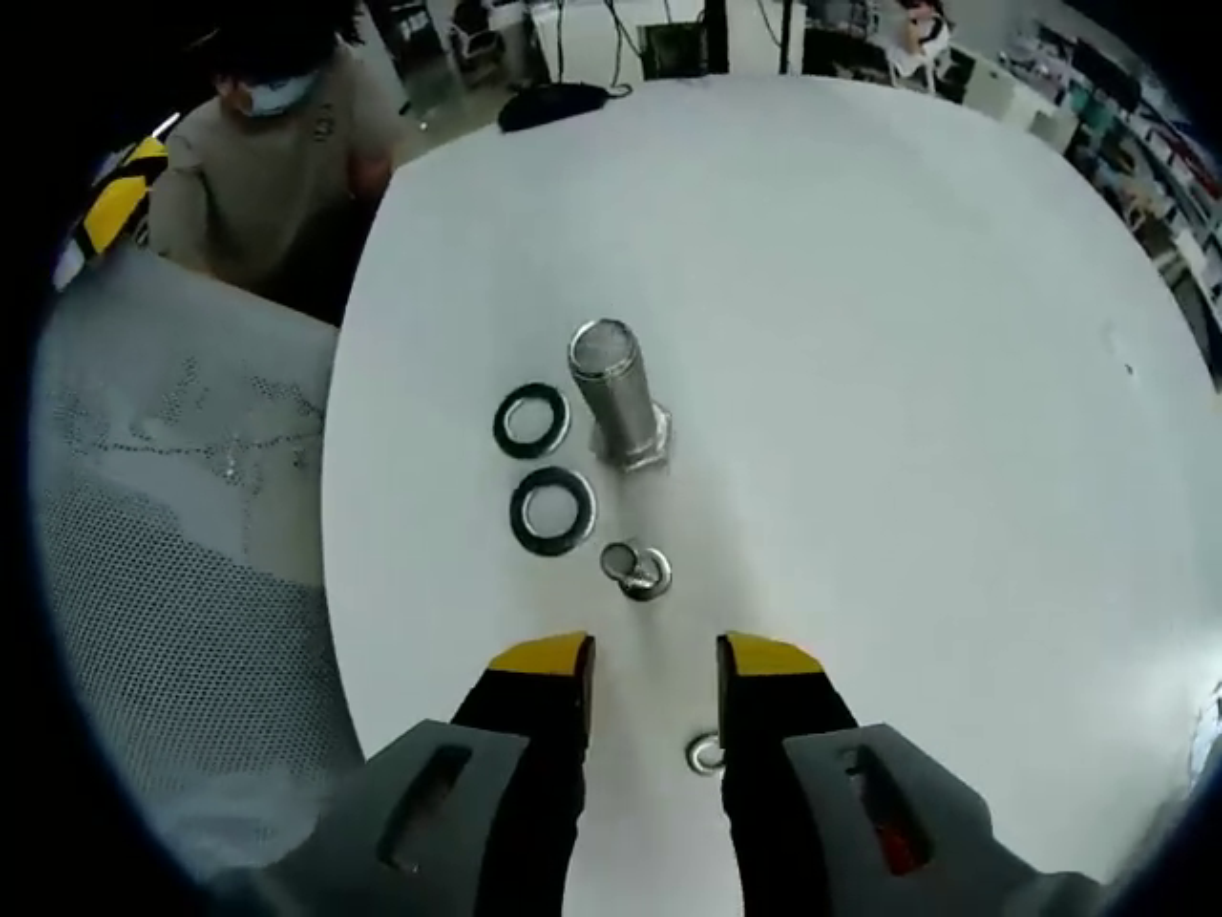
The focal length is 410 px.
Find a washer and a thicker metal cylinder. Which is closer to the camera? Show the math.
Washer: at (548, 476), depth ~ 15.8 cm
Thicker metal cylinder: at (604, 352), depth ~ 9.8 cm
Compare the depths: 9.8 < 15.8
Closer: thicker metal cylinder
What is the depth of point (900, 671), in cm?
11.5
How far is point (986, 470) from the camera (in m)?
0.134
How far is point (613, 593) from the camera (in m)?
0.141
